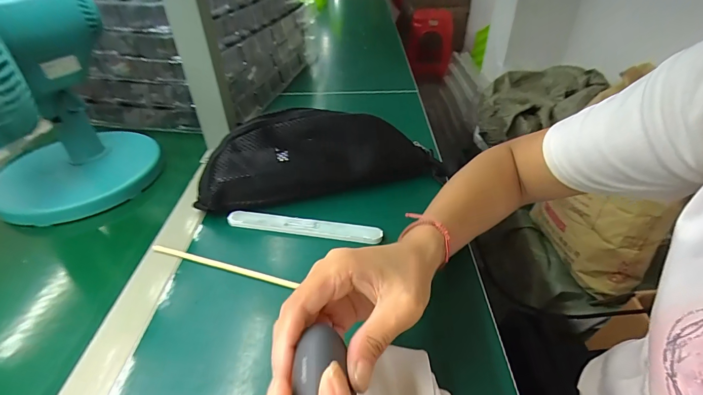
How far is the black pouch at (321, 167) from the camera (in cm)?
44.8
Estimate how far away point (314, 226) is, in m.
0.40
